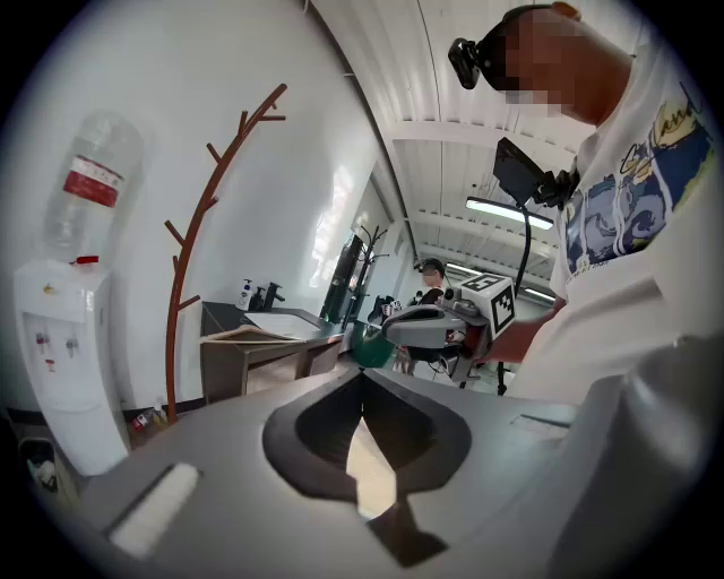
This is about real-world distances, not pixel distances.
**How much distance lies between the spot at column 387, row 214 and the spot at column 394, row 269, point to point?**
~1.33 m.

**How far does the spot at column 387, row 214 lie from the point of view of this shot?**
~2.93 m.

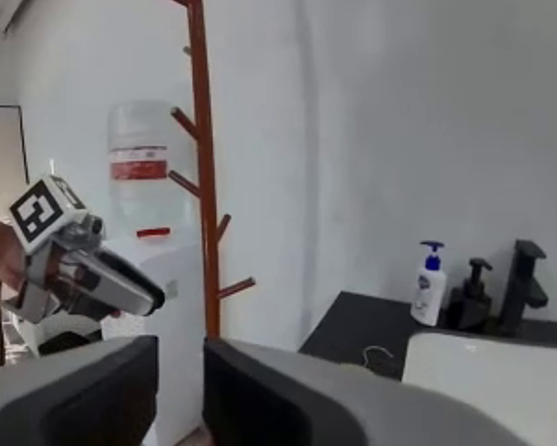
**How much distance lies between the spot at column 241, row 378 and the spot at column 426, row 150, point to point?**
~0.67 m.

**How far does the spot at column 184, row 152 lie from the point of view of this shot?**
~0.85 m.

